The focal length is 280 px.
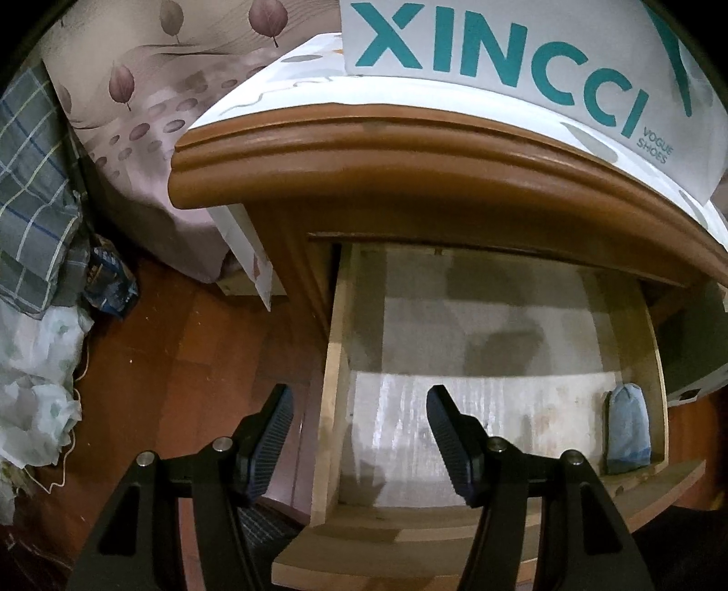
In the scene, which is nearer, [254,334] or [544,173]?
[544,173]

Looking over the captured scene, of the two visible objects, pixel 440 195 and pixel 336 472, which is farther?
pixel 336 472

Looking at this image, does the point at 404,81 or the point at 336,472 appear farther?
the point at 336,472

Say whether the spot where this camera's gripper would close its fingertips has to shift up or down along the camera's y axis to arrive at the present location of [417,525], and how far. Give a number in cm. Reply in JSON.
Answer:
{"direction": "down", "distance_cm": 11.5}

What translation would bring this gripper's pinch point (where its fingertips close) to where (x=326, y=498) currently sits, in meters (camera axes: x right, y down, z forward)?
(-0.022, 0.090, 0.027)

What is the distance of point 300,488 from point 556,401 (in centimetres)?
44.3

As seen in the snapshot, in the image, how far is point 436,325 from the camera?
0.282m

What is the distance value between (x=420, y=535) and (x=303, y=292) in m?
0.202

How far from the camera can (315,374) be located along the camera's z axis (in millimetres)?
534

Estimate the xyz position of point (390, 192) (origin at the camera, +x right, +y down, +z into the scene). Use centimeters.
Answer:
(1.1, -4.1, 8.8)

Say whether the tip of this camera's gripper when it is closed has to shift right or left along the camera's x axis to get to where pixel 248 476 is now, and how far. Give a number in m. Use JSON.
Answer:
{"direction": "left", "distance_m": 0.031}

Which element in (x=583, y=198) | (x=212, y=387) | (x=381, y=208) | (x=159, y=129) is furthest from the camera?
(x=212, y=387)

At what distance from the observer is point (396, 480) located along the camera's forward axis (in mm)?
216

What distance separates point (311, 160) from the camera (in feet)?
0.274

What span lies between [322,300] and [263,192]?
0.147 m

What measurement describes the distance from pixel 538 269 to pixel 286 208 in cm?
31.7

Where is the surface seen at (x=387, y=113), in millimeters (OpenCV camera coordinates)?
(9, -67, 77)

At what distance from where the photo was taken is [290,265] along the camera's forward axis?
190 millimetres

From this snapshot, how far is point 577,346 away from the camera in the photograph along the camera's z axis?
0.844 feet

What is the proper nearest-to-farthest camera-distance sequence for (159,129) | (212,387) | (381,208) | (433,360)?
(381,208) < (433,360) < (159,129) < (212,387)

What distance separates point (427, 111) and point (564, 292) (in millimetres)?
324

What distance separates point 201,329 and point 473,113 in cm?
67.3

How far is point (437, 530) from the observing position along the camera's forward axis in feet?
0.463

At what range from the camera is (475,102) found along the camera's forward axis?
0.269 feet

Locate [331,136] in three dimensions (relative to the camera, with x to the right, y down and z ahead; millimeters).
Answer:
(-9, -58, 79)

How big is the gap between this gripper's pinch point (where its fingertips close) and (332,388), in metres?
0.066

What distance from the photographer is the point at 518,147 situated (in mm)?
73
